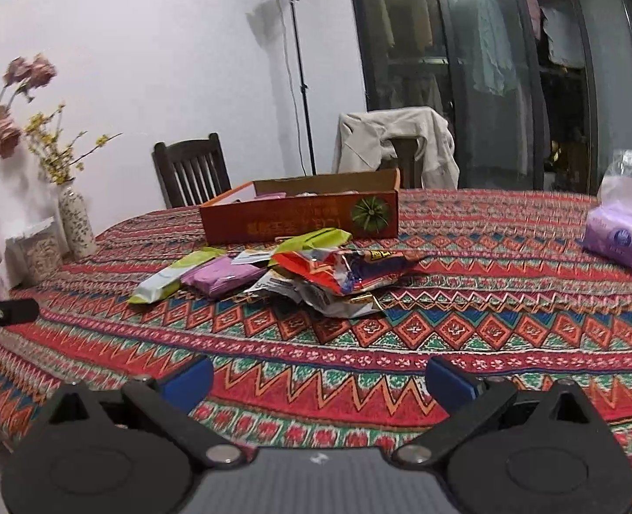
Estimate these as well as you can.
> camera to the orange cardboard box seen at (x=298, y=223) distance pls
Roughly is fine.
I'd estimate 49 cm.
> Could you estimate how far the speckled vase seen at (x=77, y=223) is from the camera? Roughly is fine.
60 cm or so.
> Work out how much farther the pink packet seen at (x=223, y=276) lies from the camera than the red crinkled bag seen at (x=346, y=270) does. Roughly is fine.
Approximately 9 cm.
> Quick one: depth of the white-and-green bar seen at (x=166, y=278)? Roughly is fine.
Roughly 38 cm.
